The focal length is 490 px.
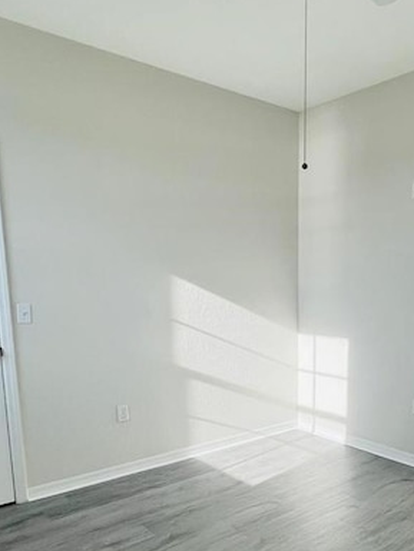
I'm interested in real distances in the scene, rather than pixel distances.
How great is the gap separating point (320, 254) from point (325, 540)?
2507mm

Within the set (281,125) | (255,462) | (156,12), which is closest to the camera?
(156,12)

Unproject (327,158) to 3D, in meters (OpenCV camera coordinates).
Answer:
(1.05, -0.96, 4.30)

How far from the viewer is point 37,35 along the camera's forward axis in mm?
3436

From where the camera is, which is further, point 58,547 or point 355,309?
point 355,309

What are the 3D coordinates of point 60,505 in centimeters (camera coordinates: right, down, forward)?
(-92, 149, 313)

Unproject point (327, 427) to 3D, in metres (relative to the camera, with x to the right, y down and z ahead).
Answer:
(1.09, 1.39, 4.20)

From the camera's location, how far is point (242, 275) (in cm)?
420

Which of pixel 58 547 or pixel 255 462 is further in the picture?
pixel 255 462

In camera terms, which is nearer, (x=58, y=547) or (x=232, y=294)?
(x=58, y=547)

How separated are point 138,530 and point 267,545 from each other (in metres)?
0.77

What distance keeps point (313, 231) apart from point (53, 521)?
3.02 meters

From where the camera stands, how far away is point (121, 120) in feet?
12.1

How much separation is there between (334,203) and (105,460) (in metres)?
2.72

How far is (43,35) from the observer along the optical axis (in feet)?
11.3

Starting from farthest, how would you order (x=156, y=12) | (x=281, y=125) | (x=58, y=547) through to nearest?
(x=281, y=125), (x=156, y=12), (x=58, y=547)

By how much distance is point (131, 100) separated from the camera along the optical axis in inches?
147

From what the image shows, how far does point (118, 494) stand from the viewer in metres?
3.24

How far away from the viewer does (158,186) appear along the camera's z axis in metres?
3.81

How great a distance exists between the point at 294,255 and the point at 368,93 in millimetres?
1418

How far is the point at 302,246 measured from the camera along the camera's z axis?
450 centimetres

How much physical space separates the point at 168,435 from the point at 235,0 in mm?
2844

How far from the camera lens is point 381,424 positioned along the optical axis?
12.0 ft
